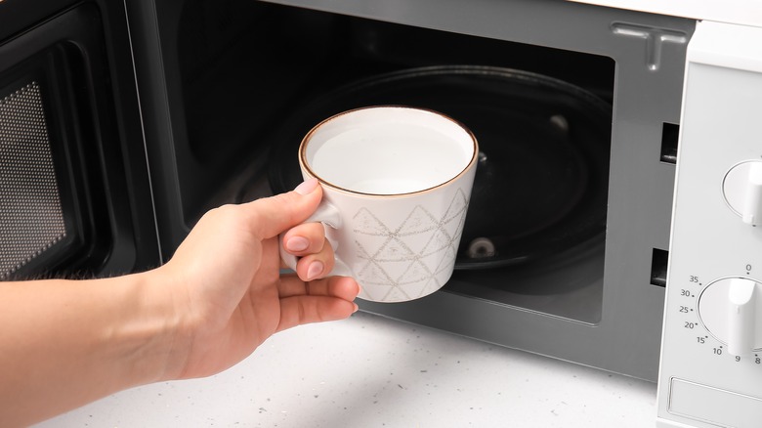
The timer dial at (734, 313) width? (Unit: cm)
4.0 centimeters
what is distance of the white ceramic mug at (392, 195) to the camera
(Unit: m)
0.816 meters
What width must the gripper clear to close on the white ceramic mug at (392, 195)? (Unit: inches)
4.4 inches
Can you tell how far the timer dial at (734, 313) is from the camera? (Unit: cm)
75.8 centimeters
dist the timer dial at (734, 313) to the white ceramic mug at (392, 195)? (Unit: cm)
19.1 centimeters
